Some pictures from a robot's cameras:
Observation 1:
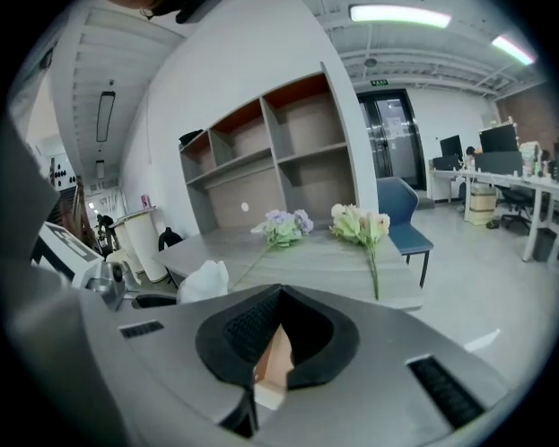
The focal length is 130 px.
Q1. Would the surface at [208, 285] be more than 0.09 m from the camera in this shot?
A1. yes

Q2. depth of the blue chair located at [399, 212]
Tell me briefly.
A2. Roughly 0.875 m.

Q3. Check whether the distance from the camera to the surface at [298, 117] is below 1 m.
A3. yes

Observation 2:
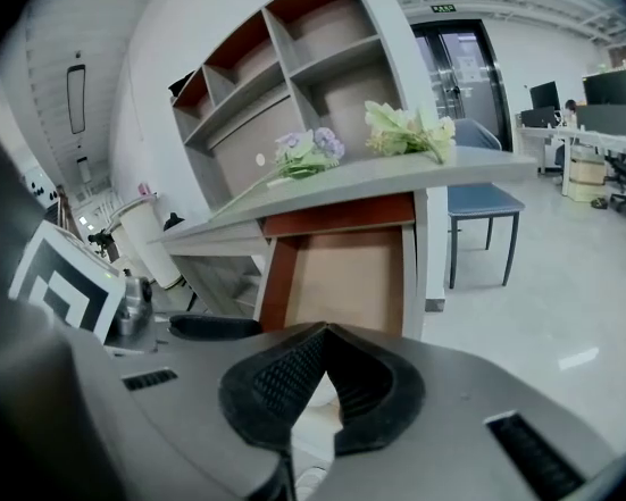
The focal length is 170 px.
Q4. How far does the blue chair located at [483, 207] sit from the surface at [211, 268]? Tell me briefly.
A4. The distance is about 1.333 m.

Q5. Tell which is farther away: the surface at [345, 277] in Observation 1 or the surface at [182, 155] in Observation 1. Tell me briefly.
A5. The more distant is the surface at [182, 155] in Observation 1.

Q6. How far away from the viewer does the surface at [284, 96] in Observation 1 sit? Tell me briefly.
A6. 0.418 m from the camera.

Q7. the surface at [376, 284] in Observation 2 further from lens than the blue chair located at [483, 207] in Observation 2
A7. no

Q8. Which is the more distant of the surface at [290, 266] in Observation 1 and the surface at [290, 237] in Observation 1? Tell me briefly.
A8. My answer is the surface at [290, 237] in Observation 1.

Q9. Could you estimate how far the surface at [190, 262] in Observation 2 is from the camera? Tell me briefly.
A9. Roughly 0.762 m from the viewpoint.

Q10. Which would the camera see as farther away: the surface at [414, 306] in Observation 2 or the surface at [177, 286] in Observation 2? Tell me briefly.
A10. The surface at [177, 286] in Observation 2 lies farther out.

